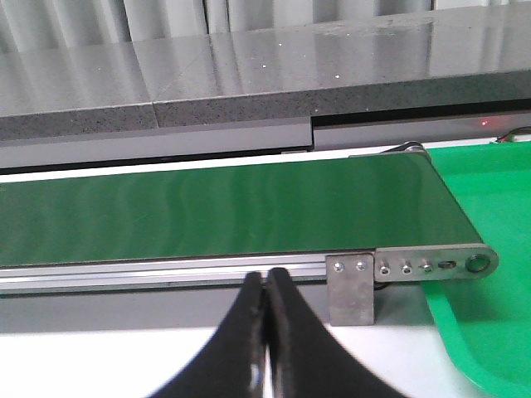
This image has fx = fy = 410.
Query: How far is the green tray at column 482, row 315 laterally from where the fingertips are? Round it.
Result: 16 cm to the right
Query: Compute the distance along the gripper's forward axis from the finger tips to the green tray at column 482, row 315. Round it.
Result: 16 cm
